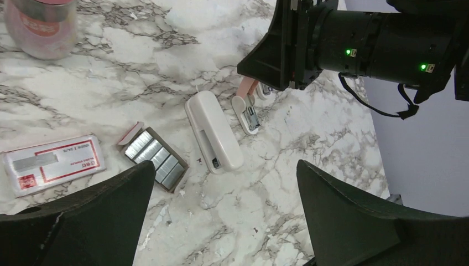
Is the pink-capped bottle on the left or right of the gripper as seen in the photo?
Left, as far as I can tell.
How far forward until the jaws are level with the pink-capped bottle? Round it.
9 centimeters forward.
